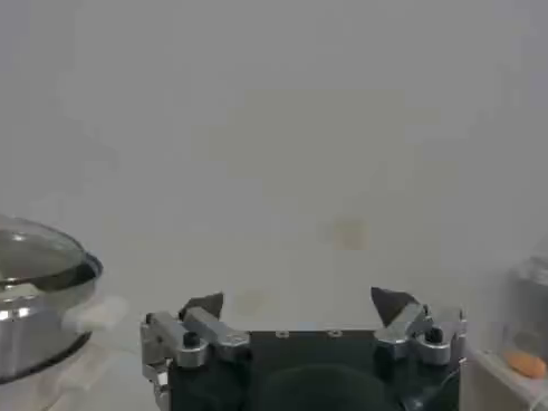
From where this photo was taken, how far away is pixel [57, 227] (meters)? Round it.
0.68 m.
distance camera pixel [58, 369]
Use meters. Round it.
0.35 m.
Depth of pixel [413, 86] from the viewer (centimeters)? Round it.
70 cm.
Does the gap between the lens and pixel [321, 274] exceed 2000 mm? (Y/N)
N.
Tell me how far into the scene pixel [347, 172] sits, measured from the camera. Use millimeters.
700 mm.
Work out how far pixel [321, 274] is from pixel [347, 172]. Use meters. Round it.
0.20 m.
